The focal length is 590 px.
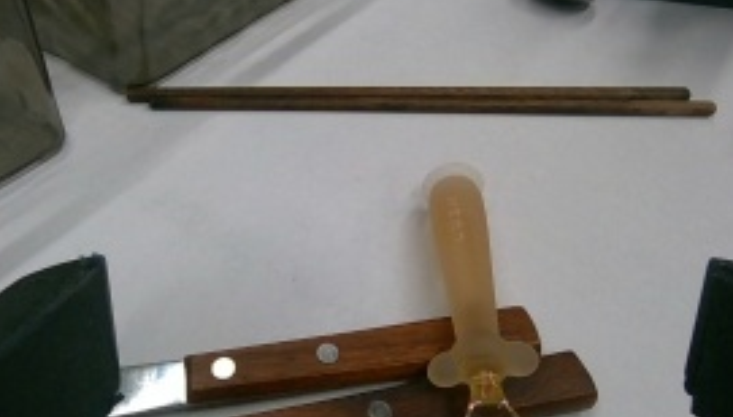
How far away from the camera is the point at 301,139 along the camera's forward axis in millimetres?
229

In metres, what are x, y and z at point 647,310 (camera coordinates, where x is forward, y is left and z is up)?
(0.193, -0.092, -0.033)

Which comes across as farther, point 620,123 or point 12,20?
point 620,123

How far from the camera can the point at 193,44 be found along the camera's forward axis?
24.8 centimetres

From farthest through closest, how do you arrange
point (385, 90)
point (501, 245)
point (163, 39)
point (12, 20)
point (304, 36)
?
1. point (304, 36)
2. point (385, 90)
3. point (163, 39)
4. point (501, 245)
5. point (12, 20)

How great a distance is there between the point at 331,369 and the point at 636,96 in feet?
0.668

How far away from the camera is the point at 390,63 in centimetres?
27.5

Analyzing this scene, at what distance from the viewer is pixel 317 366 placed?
0.152 meters

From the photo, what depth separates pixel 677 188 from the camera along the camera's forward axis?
0.240 metres

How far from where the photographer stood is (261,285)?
0.179 metres

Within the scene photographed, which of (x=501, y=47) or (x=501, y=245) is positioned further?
(x=501, y=47)

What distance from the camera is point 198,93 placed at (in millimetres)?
234

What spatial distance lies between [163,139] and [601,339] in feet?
0.548

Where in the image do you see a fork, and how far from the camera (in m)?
(371,412), 0.144 m

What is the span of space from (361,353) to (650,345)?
0.094 meters

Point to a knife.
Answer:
(317, 369)

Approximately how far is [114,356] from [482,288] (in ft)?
0.357

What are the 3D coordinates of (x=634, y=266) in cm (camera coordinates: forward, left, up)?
(20.6, -9.3, -2.0)

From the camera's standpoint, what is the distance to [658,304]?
0.640 ft
